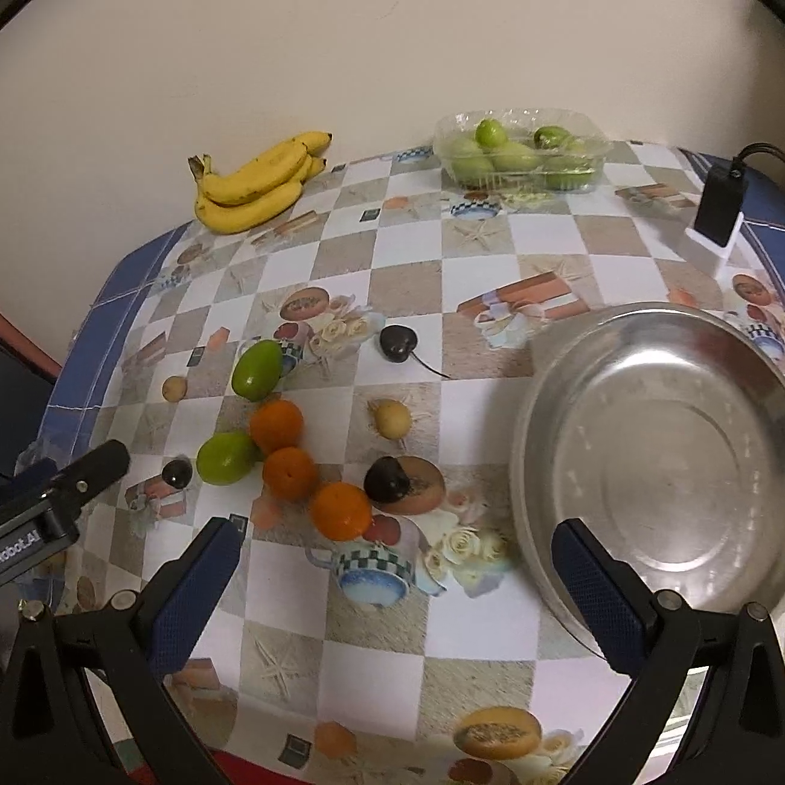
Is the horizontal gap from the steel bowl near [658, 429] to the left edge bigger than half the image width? yes
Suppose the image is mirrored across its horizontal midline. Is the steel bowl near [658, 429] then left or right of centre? right
